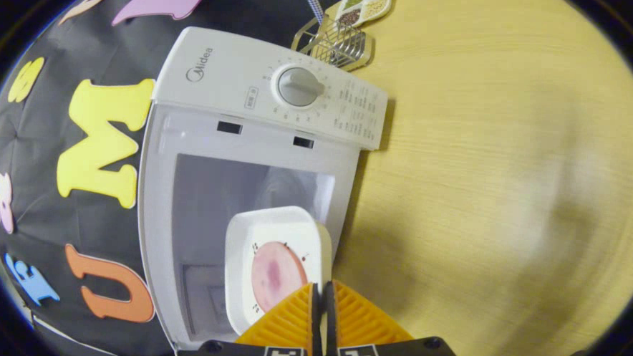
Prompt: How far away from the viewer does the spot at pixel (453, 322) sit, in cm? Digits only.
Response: 15.0

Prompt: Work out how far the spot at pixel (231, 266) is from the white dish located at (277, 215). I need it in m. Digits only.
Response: 0.116

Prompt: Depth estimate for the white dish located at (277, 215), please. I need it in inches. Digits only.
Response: 7.5

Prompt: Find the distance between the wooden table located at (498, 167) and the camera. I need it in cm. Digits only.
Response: 15.5

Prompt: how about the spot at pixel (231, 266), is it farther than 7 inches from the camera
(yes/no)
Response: yes

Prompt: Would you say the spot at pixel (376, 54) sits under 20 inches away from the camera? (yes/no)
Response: yes

